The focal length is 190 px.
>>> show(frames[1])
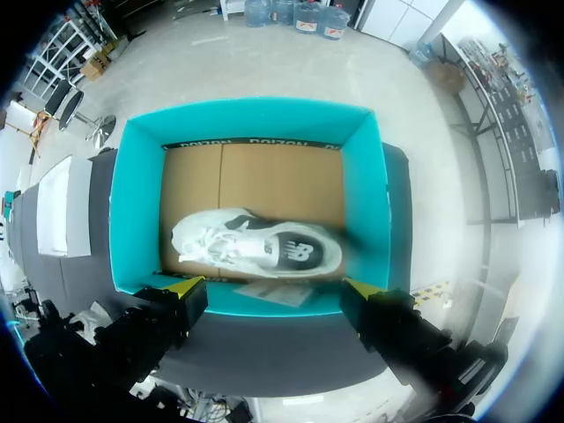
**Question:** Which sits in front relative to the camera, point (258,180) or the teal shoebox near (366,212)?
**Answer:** the teal shoebox near (366,212)

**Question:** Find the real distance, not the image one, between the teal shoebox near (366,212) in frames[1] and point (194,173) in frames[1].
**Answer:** about 0.334 meters

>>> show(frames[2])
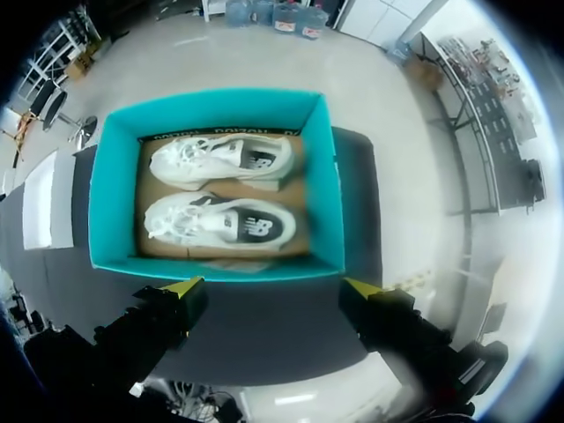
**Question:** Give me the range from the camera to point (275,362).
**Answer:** about 0.363 meters

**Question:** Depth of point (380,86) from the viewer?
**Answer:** about 1.404 meters

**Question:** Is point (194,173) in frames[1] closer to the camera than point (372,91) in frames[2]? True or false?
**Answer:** true

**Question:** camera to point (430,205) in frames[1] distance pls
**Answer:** about 0.384 meters

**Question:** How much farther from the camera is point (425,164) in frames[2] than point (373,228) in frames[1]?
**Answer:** 1.155 meters

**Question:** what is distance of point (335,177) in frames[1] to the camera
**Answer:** about 0.363 meters

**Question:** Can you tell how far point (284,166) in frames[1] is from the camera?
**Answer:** about 0.361 meters

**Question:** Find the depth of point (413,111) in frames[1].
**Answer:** about 0.398 meters

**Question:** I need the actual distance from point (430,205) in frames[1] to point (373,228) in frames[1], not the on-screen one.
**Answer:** about 0.316 meters

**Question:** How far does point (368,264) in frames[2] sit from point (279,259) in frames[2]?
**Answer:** about 0.227 meters

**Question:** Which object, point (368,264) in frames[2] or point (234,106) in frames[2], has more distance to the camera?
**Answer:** point (368,264) in frames[2]

